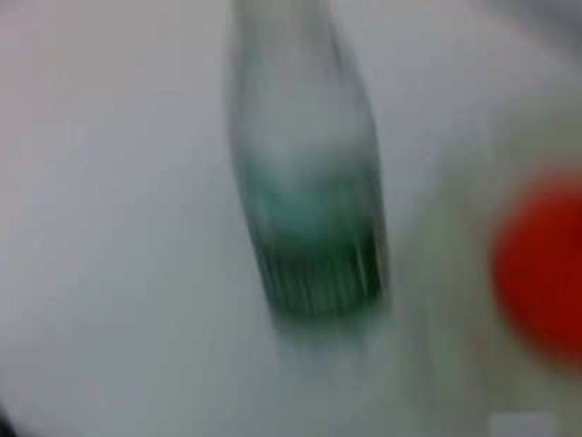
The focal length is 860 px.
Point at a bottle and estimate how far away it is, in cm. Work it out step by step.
Pixel: (310, 185)
Endpoints: (235, 177), (379, 161)
Size in the image = sqrt((379 - 235)**2 + (177 - 161)**2) = 145 px
Real size ~ 5.9 cm
Depth = focal length * real size / size in the image = 860 * 5.9 / 145 = 35.0 cm
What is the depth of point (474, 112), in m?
0.539
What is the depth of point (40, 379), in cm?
44.2
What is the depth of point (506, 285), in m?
0.390
